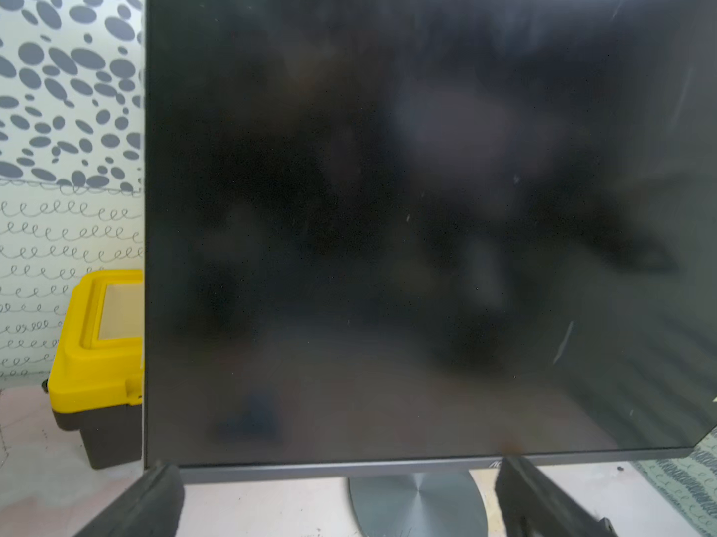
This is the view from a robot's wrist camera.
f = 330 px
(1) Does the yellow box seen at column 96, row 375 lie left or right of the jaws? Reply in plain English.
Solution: The side of the gripper that the yellow box seen at column 96, row 375 is on is the left.
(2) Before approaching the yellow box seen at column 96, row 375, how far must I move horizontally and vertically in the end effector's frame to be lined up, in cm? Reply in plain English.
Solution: To center the yellow box seen at column 96, row 375 on the tool axis, the gripper moves 23.2 centimetres left and 12.5 centimetres down.
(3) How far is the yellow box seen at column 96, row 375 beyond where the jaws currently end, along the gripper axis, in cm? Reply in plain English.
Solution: In the gripper's forward direction, the gap from the tips to the yellow box seen at column 96, row 375 measures 18.6 centimetres.
